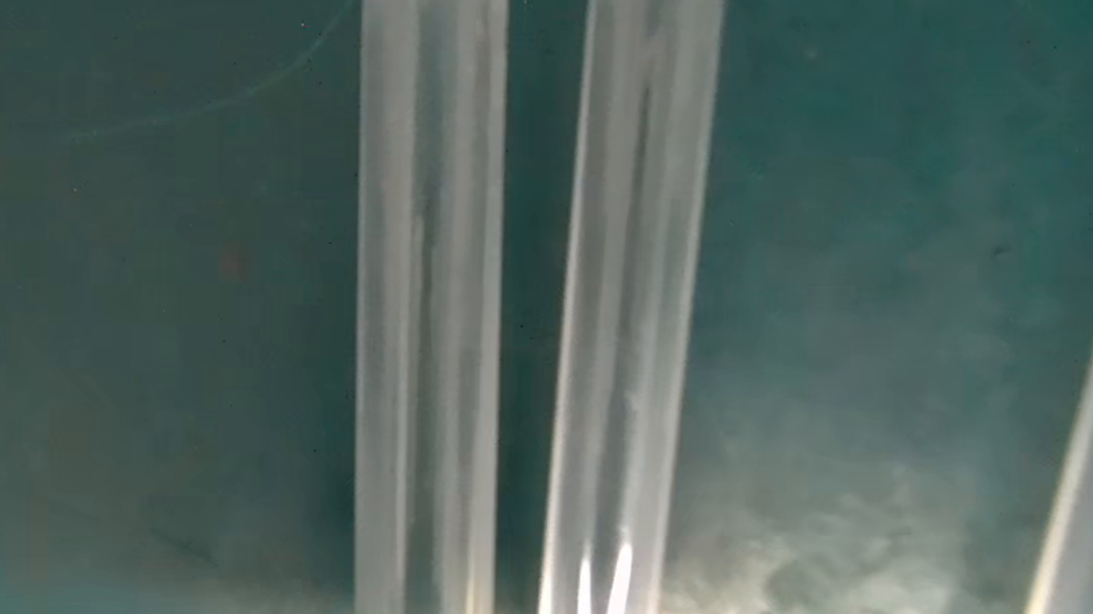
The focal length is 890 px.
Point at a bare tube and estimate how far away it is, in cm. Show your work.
Pixel: (433, 45)
Opposite edges: (357, 486), (492, 489)
Size in the image = √((492 − 357)² + (489 − 486)²) = 135 px
Actual size ≈ 1.7 cm
Distance = focal length × actual size ÷ size in the image = 890 × 1.7 ÷ 135 = 11.2 cm
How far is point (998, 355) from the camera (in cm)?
10.7
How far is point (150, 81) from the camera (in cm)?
11.1
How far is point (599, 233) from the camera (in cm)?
10.9
